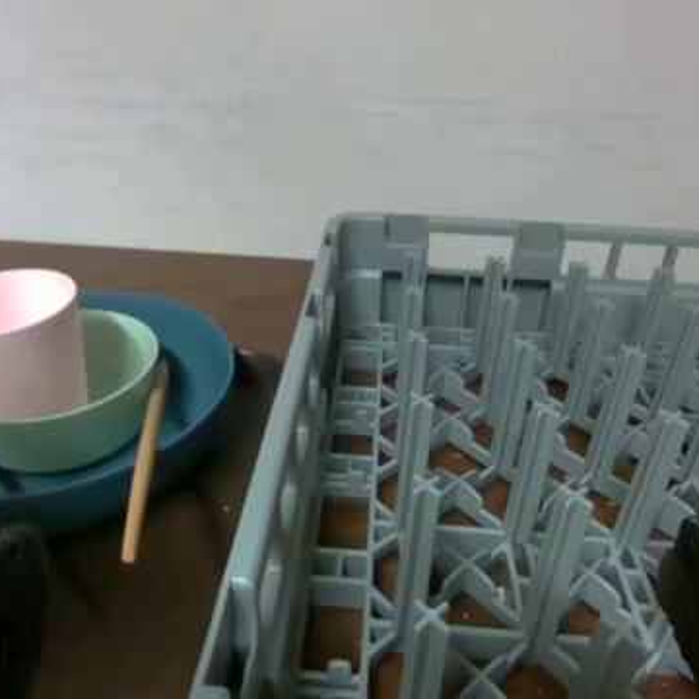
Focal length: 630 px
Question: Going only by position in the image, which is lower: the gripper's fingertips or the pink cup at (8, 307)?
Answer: The gripper's fingertips

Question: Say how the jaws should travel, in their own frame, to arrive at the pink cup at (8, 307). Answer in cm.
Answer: 18.8 to the left; 5.3 down; 25.2 forward

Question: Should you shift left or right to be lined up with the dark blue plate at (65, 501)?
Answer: left

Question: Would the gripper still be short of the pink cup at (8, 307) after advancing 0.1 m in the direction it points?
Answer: Yes

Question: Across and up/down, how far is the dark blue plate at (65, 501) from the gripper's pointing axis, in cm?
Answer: 12.7 to the left; 10.9 down

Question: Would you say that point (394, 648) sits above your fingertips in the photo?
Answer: No

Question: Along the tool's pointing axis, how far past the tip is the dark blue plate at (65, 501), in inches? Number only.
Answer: 6.1

